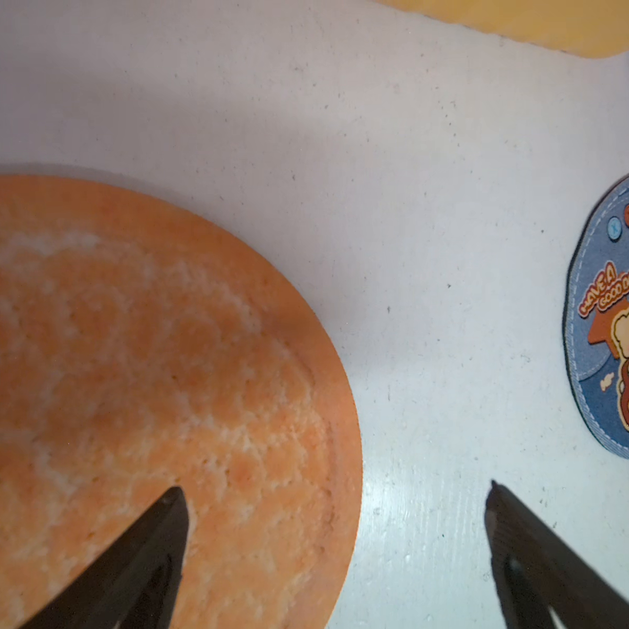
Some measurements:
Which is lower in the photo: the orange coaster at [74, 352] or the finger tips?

the finger tips

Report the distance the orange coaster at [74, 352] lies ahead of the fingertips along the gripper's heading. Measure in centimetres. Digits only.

3.4

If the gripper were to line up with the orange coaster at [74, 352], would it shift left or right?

left

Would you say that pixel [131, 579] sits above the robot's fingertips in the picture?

no

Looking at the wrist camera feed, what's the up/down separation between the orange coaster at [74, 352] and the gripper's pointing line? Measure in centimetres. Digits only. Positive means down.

-2.5

